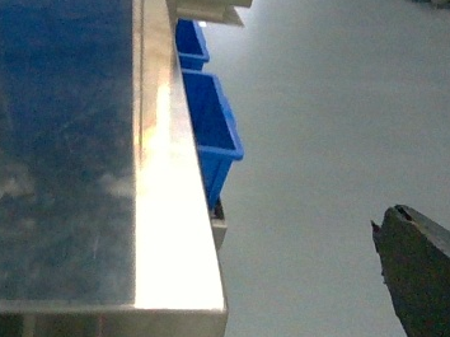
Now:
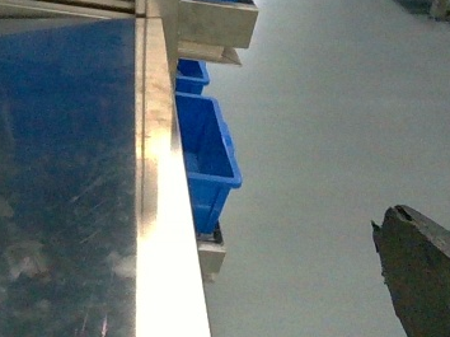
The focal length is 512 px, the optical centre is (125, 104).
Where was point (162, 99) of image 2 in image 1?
[160, 38]
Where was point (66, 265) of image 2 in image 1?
[55, 185]
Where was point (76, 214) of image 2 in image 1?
[68, 139]
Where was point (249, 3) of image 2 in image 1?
out of view
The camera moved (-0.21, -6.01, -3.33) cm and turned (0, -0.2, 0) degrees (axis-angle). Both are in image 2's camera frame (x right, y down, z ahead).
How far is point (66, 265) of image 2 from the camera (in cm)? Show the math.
In image 1: (55, 185)
Lens distortion: small
Corrected for the turn = (55, 185) rotated by (0, 0.2, 0) degrees = (57, 185)
Disparity in y = 185 − 265 = -80 px
Pixels from centre = 185 − 104 = 81 px
Depth = (focal length × move down − pixels from centre × move ahead) ÷ disparity = (512 × (-6.01) − 81 × (-3.33)) ÷ (-80) = (-3077.12 − (-269.73)) ÷ (-80) = -2807.39 ÷ (-80) = 35.1 cm
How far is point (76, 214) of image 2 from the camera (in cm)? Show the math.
In image 1: (68, 139)
Lens distortion: small
Corrected for the turn = (68, 139) rotated by (0, 0.2, 0) degrees = (70, 139)
Disparity in y = 139 − 214 = -75 px
Pixels from centre = 139 − 104 = 35 px
Depth = (focal length × move down − pixels from centre × move ahead) ÷ disparity = (512 × (-6.01) − 35 × (-3.33)) ÷ (-75) = (-3077.12 − (-116.55)) ÷ (-75) = -2960.57 ÷ (-75) = 39.5 cm
